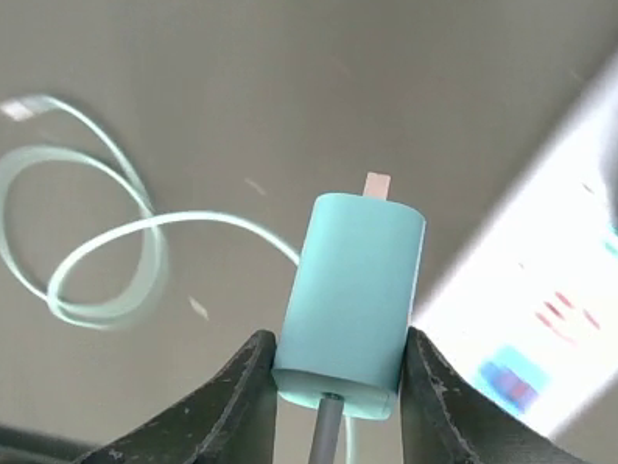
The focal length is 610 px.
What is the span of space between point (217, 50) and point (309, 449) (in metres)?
0.235

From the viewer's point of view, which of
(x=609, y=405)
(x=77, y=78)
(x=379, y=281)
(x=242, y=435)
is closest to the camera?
(x=242, y=435)

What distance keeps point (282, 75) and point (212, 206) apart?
0.085 meters

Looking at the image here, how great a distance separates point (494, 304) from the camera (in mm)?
262

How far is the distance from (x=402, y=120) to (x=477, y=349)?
112mm

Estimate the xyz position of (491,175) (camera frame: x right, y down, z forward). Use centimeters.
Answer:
(8.4, -2.6, 27.8)

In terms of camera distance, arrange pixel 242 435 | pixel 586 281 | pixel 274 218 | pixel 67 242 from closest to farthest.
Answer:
pixel 242 435 → pixel 586 281 → pixel 274 218 → pixel 67 242

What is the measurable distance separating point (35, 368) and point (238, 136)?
255mm

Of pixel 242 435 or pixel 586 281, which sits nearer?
pixel 242 435

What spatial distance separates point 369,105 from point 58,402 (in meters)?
0.326

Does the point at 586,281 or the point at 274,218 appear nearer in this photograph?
the point at 586,281

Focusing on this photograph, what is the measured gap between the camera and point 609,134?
0.225 meters

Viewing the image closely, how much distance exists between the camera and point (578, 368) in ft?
0.828

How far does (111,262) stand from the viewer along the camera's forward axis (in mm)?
394

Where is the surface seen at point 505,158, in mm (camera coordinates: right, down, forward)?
(89, -34, 273)

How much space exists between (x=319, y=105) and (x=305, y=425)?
18.9cm

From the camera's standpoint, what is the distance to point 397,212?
0.444 feet

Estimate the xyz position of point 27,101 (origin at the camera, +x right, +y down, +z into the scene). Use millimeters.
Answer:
(-171, -79, 388)

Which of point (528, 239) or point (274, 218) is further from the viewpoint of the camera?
point (274, 218)

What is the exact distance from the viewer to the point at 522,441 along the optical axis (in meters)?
0.080

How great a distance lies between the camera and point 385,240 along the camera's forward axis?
5.21 inches

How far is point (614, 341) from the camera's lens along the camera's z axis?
0.243 metres

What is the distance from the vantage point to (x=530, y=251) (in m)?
0.249
